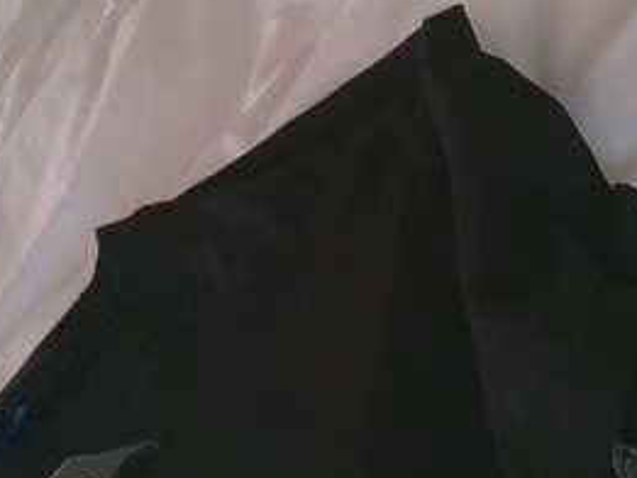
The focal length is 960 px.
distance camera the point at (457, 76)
Around 32.9 centimetres.

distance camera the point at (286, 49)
Around 51.0 centimetres.

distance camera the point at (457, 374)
Around 27.4 centimetres.

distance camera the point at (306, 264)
Around 36.2 centimetres.

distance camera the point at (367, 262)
Around 33.5 centimetres.

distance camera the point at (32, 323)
Around 48.6 centimetres.

